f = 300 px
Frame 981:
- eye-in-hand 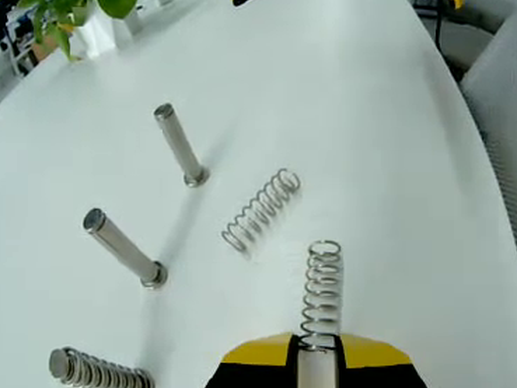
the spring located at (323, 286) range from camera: 13 cm
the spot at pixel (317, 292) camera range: 13 cm
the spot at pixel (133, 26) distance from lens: 52 cm
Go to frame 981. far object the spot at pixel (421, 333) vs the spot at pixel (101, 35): the spot at pixel (101, 35)
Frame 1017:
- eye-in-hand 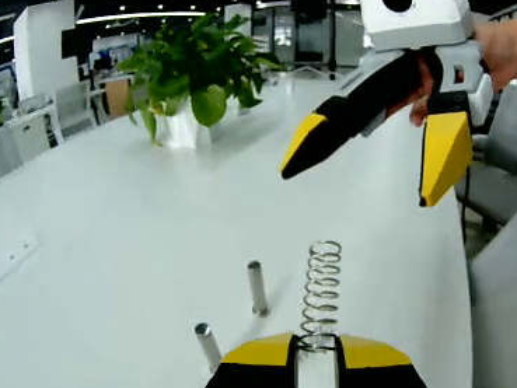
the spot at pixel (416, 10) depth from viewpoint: 15 cm
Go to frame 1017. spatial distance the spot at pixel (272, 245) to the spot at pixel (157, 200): 22 cm
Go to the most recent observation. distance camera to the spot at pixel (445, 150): 12 cm
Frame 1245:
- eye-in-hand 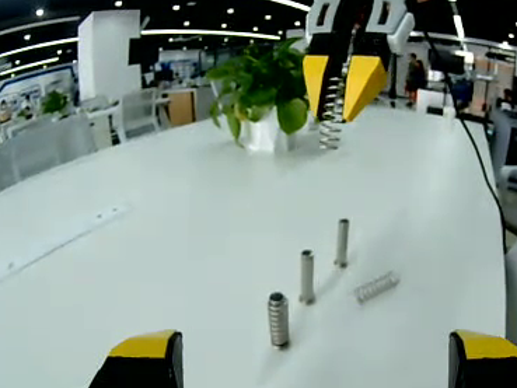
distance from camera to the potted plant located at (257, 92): 67 cm
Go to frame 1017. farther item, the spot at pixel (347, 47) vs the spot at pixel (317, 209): the spot at pixel (347, 47)
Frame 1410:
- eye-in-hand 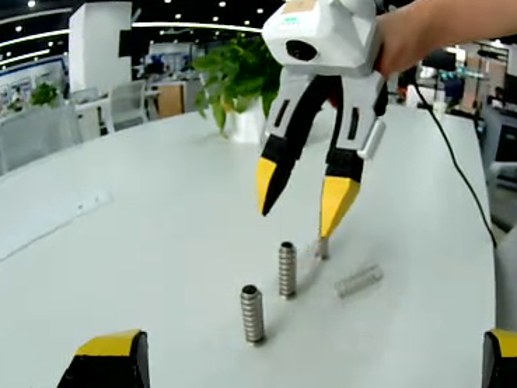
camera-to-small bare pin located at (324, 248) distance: 31 cm
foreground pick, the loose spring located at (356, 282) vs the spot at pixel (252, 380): the spot at pixel (252, 380)
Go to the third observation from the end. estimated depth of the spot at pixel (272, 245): 35 cm
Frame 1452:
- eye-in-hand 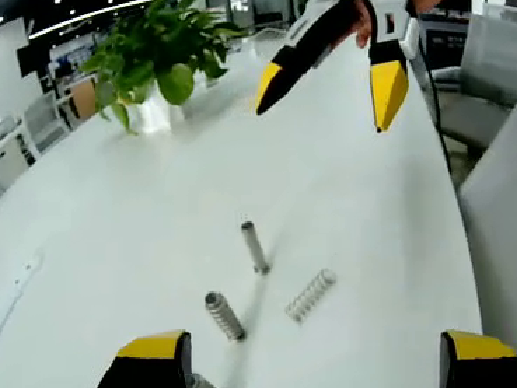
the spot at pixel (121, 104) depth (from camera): 61 cm
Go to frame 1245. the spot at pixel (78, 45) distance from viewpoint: 476 cm
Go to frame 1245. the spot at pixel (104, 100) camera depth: 360 cm
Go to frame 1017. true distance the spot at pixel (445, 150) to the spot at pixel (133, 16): 696 cm
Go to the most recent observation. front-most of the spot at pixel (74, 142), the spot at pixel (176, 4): the spot at pixel (176, 4)
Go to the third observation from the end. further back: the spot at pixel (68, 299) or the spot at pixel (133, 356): the spot at pixel (68, 299)
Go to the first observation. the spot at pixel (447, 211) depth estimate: 14 cm
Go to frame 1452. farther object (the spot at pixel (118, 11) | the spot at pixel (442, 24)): the spot at pixel (118, 11)
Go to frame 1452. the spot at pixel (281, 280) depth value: 26 cm
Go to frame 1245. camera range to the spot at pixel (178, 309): 28 cm
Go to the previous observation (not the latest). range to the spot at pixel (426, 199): 45 cm
